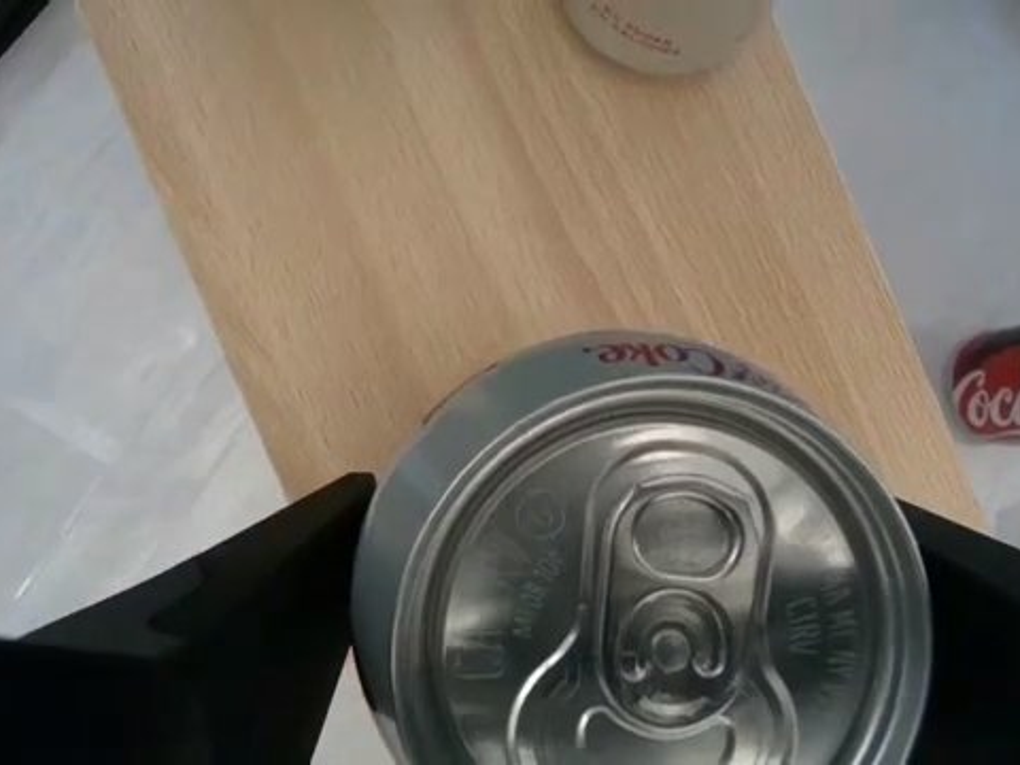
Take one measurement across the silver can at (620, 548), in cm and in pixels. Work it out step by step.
Physical size: about 6.2 cm
Edges: (360, 548), (914, 548)
Size in pixels = 914 - 360 = 554 px
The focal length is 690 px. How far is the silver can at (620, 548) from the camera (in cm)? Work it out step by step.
Depth = focal length * physical size / size in pixels = 690 * 6.2 / 554 = 7.7 cm
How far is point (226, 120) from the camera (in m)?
0.189
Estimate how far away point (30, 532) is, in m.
0.302
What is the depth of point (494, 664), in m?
0.073
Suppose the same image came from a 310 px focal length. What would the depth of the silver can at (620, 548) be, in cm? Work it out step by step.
Depth = focal length * physical size / size in pixels = 310 * 6.2 / 554 = 3.5 cm
